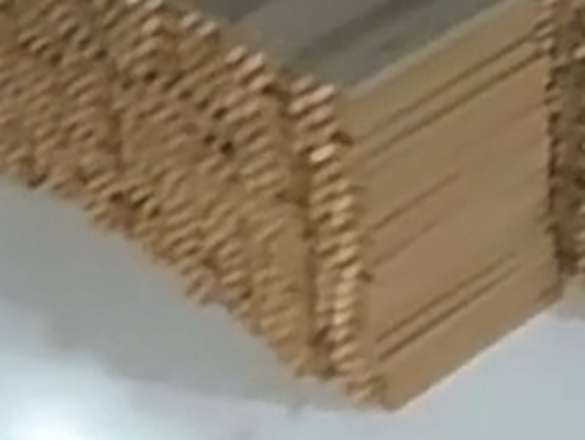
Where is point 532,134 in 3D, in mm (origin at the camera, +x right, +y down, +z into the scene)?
(199, -71, 1394)

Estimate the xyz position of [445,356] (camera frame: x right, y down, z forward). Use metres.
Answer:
(0.130, 0.116, 1.415)

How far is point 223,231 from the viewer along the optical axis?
1409 mm

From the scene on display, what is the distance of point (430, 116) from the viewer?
1.28m

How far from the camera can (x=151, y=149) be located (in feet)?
4.78

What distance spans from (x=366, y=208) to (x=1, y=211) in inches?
20.44

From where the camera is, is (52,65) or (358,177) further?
(52,65)

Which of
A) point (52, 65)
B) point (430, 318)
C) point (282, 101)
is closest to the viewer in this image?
point (282, 101)

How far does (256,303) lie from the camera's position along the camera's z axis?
1.43 metres

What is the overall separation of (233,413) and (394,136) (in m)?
0.30

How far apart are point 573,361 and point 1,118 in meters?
0.63

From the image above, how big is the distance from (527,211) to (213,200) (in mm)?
267

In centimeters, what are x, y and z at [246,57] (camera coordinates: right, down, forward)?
(-3.5, -12.3, 126.4)

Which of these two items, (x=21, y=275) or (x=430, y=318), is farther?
(x=21, y=275)

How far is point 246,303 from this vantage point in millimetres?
1440

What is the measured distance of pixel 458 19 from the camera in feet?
4.14

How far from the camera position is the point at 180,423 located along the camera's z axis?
1.41 metres

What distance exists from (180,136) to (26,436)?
293 mm

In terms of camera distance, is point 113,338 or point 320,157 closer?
point 320,157

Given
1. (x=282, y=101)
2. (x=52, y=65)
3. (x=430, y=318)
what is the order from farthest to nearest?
(x=52, y=65), (x=430, y=318), (x=282, y=101)

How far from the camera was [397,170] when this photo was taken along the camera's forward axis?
1274 millimetres

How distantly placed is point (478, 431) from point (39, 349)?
44.3 centimetres

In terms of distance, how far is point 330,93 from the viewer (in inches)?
48.36
